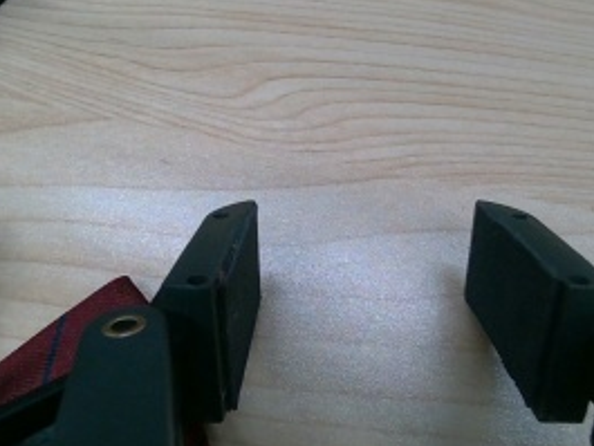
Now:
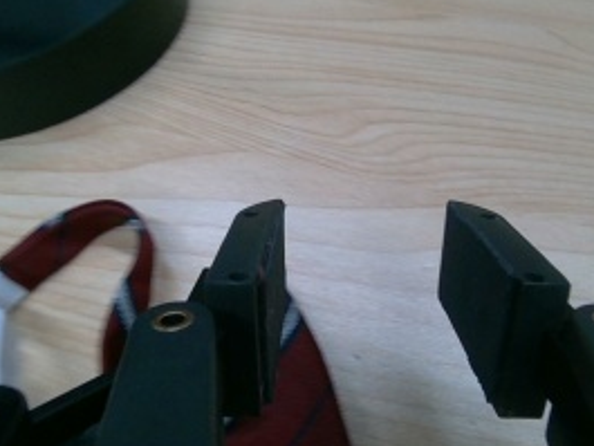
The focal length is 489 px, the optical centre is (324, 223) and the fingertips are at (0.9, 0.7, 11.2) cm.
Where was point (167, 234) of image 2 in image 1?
out of view
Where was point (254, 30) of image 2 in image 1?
out of view
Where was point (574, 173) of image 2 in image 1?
[521, 134]
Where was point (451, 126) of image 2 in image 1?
[371, 81]
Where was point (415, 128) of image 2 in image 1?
[327, 84]
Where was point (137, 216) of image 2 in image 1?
out of view
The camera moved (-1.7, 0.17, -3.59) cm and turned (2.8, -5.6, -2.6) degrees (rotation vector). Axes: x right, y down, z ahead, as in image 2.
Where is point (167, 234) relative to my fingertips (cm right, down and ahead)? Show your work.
Match in image 1: out of view, so can't triangulate
Estimated depth ≈ 16.0 cm
Right of the camera = (x - centre x) · depth / focal length = (167 - 324) · 16.0 / 489 = -5.1 cm
Down from the camera = (y - centre y) · depth / focal length = (234 - 223) · 16.0 / 489 = 0.4 cm
From the fingertips = (right, down, depth) - fingertips = (-5.1, 0.4, 16.0) - (0.9, 0.7, 11.2) = (-6.0, -0.3, 4.8) cm
Between the fingers? no
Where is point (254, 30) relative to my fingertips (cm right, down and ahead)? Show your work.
Match in image 1: out of view, so can't triangulate
Estimated depth ≈ 21.6 cm
Right of the camera = (x - centre x) · depth / focal length = (254 - 324) · 21.6 / 489 = -3.1 cm
Down from the camera = (y - centre y) · depth / focal length = (30 - 223) · 21.6 / 489 = -8.5 cm
From the fingertips = (right, down, depth) - fingertips = (-3.1, -8.5, 21.6) - (0.9, 0.7, 11.2) = (-4.0, -9.2, 10.4) cm
Between the fingers? no
